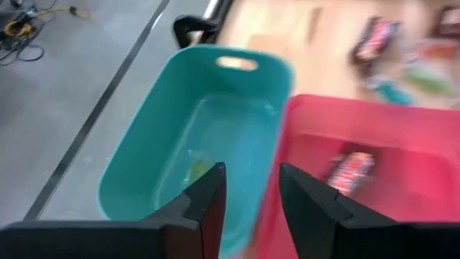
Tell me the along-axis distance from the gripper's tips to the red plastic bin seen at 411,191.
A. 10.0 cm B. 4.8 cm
A
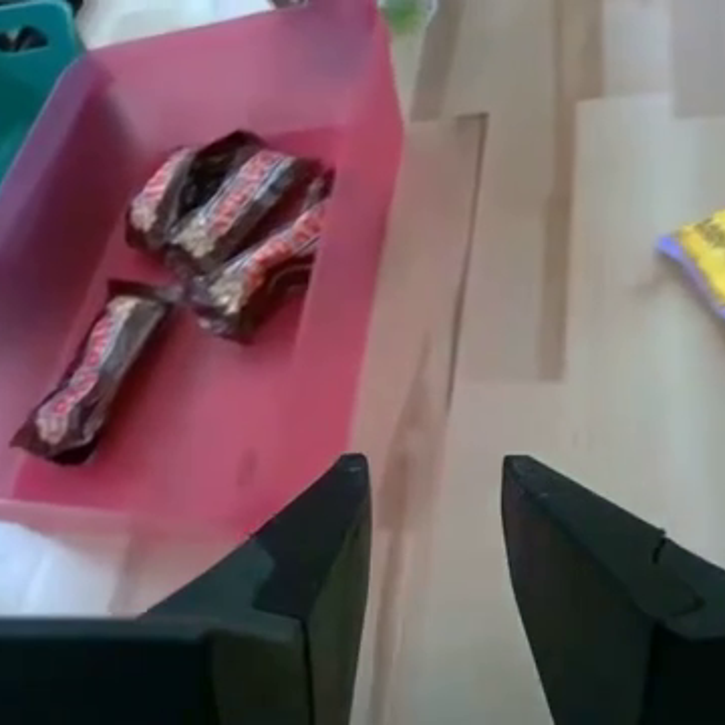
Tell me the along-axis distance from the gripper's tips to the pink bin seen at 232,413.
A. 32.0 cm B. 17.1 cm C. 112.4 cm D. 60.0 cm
B
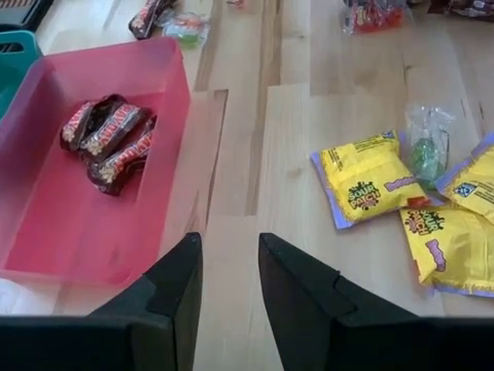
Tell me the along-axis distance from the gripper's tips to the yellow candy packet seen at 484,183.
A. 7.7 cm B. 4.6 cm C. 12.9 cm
C
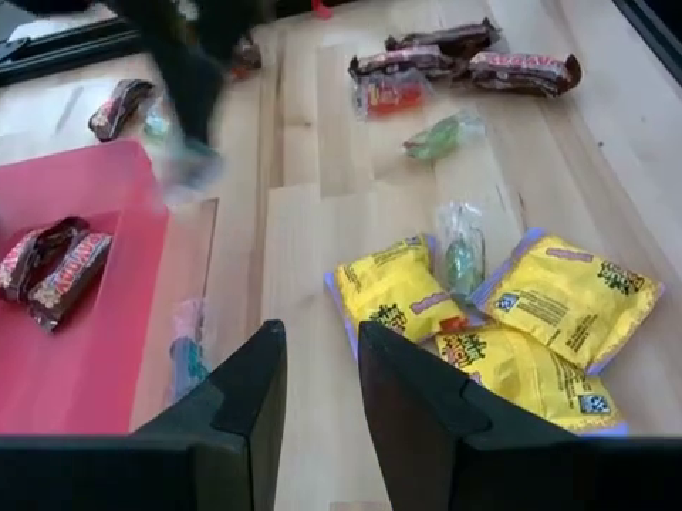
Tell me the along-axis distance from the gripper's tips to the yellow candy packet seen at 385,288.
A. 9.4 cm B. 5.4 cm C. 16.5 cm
C
